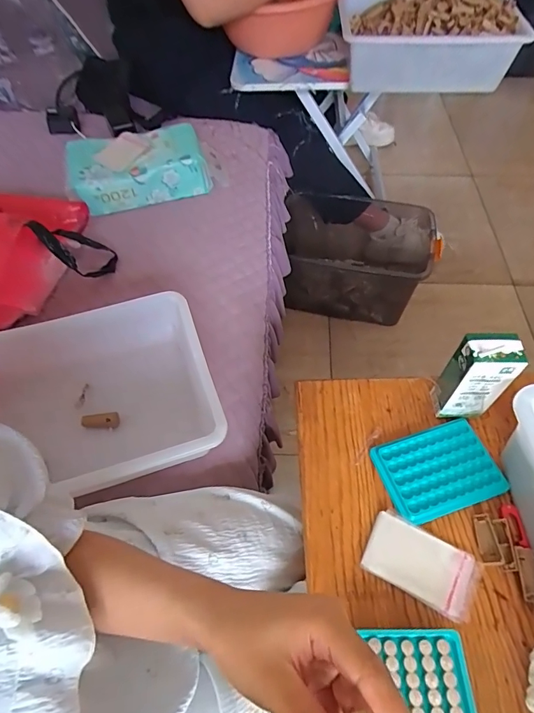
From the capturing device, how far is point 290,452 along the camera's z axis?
107.0cm

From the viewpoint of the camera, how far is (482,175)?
182.7 cm

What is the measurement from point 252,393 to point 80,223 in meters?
0.485

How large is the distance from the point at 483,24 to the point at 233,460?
1134 mm

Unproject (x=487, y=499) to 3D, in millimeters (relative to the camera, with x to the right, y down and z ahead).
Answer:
(249, 161, 478)

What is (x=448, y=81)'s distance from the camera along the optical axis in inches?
42.00

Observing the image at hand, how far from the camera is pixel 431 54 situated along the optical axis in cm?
100.1

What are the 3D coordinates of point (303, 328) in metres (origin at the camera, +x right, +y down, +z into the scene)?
(0.110, -0.083, 1.270)

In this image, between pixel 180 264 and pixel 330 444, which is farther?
pixel 180 264

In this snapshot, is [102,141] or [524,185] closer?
[102,141]

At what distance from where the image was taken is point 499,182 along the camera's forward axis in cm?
182.1

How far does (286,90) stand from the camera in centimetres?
111.6

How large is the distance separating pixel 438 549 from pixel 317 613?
28.7cm

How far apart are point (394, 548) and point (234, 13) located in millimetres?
1211

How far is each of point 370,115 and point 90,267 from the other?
5.188 feet

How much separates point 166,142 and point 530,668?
0.964 m

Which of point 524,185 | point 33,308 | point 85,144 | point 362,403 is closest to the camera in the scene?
point 362,403

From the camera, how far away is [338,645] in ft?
0.667

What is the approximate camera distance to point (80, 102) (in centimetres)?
106.2

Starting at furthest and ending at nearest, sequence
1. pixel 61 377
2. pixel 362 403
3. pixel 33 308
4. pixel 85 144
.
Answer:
pixel 85 144 → pixel 33 308 → pixel 61 377 → pixel 362 403

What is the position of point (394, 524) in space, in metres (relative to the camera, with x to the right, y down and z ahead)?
(0.139, 0.183, 0.463)

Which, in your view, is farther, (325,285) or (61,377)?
(325,285)

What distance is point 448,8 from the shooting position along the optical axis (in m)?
1.003
